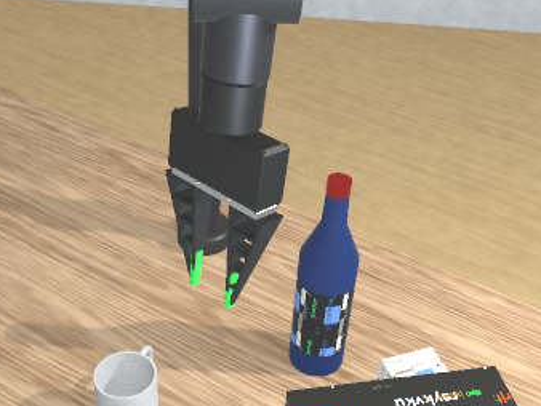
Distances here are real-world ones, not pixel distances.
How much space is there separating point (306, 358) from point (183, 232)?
0.46 metres

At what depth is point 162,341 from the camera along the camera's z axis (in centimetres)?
112.1

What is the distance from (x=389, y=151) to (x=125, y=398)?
6.638ft

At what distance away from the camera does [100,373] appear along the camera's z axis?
0.98 m

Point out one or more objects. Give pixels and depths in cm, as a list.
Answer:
- mug (127, 382): 102.9 cm
- bottle (325, 286): 98.8 cm

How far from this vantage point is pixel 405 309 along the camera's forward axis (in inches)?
47.37

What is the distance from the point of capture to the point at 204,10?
527 millimetres

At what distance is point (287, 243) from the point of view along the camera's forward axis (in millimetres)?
1312

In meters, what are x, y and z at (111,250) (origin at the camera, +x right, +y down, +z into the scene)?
(-0.255, 0.075, 1.273)

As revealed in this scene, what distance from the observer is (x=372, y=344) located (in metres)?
1.14

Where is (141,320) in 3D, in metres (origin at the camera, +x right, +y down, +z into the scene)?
(-0.186, 0.170, 1.151)

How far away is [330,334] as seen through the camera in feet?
3.41

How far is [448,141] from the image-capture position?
9.526 feet
